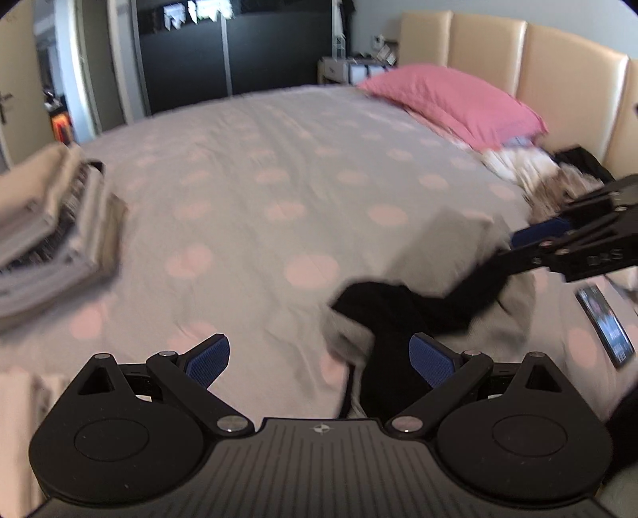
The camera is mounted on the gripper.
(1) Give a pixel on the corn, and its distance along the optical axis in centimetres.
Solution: I can't spot any corn.
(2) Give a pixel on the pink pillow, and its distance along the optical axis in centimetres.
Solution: column 455, row 100, 83 centimetres
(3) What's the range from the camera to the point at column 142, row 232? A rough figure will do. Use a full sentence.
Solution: Seen from the camera, the point at column 142, row 232 lies at a depth of 47 centimetres.
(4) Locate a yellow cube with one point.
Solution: This image doesn't seem to have a yellow cube in it.
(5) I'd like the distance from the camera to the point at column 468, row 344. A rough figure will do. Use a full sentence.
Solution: The point at column 468, row 344 is at a depth of 30 centimetres.
